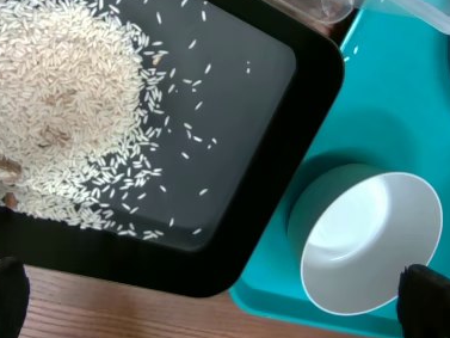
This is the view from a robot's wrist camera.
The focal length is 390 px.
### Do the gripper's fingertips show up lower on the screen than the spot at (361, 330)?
No

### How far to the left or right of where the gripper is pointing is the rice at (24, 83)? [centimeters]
10.8 cm to the left

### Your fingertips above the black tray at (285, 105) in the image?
No

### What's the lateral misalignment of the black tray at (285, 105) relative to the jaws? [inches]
2.0 in to the right

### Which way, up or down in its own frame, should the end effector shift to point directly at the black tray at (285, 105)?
Down

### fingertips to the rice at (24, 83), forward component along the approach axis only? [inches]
Roughly 5.6 in

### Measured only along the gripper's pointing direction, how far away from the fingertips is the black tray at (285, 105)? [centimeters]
Roughly 18.5 cm

